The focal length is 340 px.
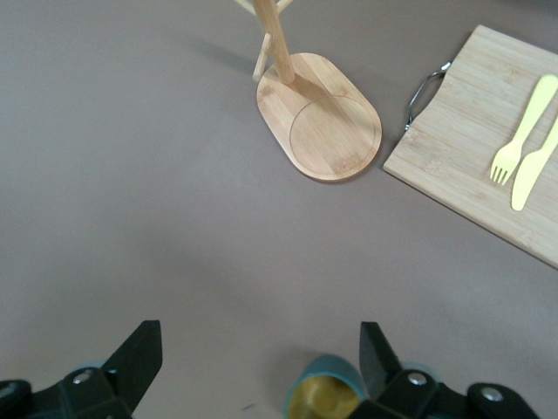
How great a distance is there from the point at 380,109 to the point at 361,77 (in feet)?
0.198

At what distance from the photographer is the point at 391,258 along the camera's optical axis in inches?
17.15

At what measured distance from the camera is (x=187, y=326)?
0.472m

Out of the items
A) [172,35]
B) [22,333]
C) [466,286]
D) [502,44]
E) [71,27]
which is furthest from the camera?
[71,27]

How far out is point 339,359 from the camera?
42.3cm

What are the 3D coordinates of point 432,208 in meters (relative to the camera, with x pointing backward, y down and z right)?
(-0.438, -0.007, 0.196)

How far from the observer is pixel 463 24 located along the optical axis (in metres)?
0.482

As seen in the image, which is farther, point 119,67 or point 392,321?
point 119,67

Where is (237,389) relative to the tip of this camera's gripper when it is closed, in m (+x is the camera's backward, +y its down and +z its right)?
(-0.276, 0.169, -0.048)

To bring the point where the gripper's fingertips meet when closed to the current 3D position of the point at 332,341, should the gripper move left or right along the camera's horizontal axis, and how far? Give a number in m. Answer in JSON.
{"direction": "right", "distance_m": 0.075}

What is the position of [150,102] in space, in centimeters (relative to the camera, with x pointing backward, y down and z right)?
(-56.7, -18.6, -22.2)

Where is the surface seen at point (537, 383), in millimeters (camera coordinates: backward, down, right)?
(-375, 190, 286)

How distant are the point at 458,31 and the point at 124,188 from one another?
0.556 metres

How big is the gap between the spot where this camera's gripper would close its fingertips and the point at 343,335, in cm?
29.3

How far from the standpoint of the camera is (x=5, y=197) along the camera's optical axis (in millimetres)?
588

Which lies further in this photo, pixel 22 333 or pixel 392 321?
pixel 22 333

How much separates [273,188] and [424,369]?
300 mm

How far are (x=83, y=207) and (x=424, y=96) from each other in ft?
1.813

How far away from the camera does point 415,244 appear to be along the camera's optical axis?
43.3 cm

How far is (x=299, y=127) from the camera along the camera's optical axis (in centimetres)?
49.0

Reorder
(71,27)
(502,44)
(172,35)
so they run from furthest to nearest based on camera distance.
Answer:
1. (71,27)
2. (172,35)
3. (502,44)

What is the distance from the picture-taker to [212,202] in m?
0.504

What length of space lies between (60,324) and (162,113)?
0.366 meters

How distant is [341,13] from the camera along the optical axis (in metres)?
0.527

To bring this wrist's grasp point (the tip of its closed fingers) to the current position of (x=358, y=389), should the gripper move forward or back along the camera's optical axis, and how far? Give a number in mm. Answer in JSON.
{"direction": "forward", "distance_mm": 237}

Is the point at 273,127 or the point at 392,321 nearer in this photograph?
the point at 392,321

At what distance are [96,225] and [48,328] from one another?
0.564 ft
